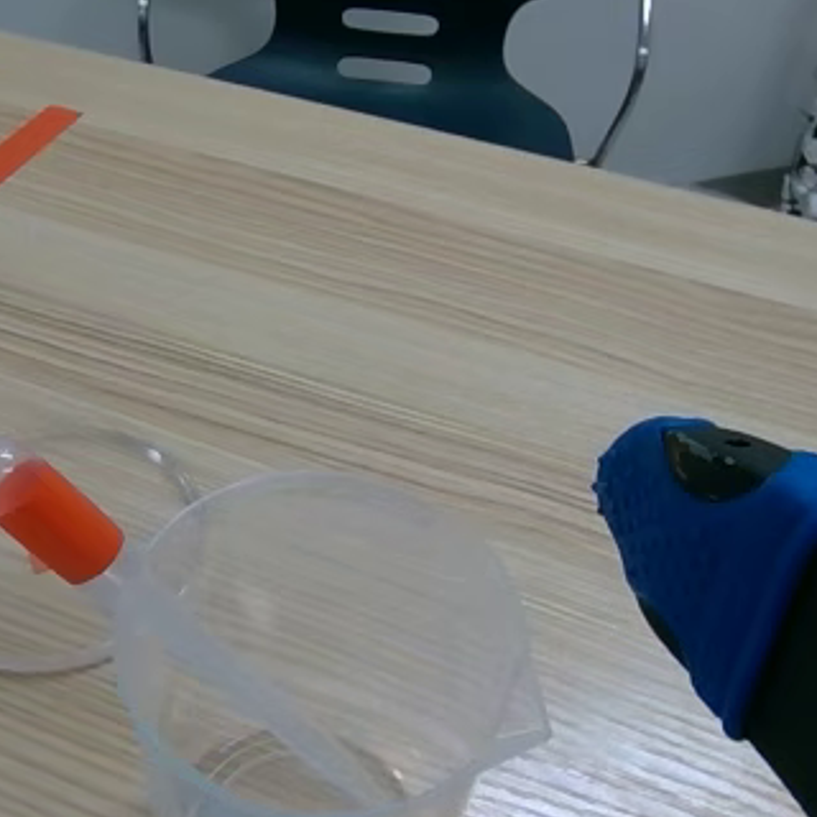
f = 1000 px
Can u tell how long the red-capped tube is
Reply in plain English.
About 2.3 centimetres.
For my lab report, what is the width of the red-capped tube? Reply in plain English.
Maybe 1.3 centimetres.
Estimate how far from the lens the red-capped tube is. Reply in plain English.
The camera is 16.2 centimetres from the red-capped tube.
